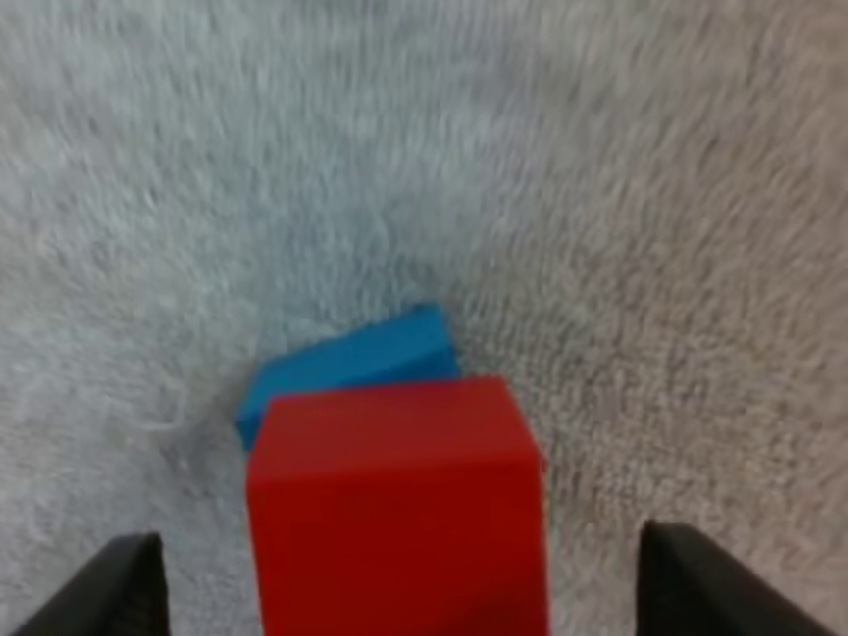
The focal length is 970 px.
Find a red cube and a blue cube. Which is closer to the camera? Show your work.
Red cube: at (394, 523), depth ≈ 12.1 cm
Blue cube: at (354, 362), depth ≈ 17.8 cm
Depths: 12.1 < 17.8
Closer: red cube
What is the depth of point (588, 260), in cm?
19.4
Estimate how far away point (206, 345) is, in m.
0.201
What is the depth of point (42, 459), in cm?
20.9
